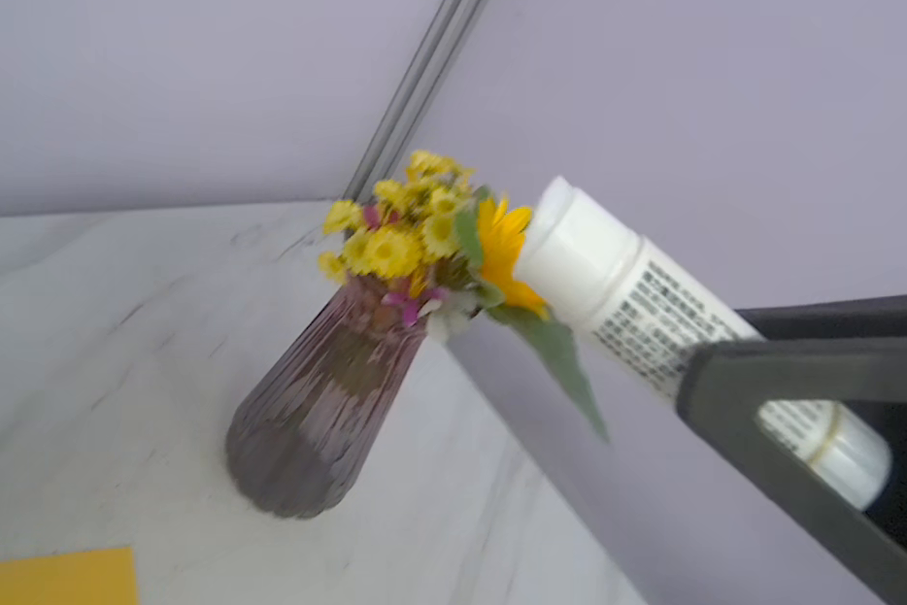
<question>If the sunflower at pixel (496, 252) gets picked up only if it is not closer to the camera than the translucent whitish cap at pixel (581, 249), does the sunflower at pixel (496, 252) get picked up?</question>
<answer>yes</answer>
<question>Which of the sunflower at pixel (496, 252) or the translucent whitish cap at pixel (581, 249) could a straight wire from the camera reach only using the longer length?</question>
<answer>the sunflower</answer>
